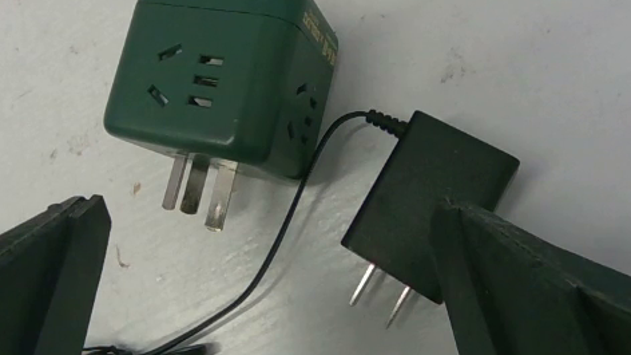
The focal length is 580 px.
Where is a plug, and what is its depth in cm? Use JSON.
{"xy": [230, 50], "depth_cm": 16.9}
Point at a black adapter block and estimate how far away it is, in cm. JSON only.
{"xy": [447, 165], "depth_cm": 17.3}
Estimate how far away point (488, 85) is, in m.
0.200
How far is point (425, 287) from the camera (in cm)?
17.0
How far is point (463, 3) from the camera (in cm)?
20.9
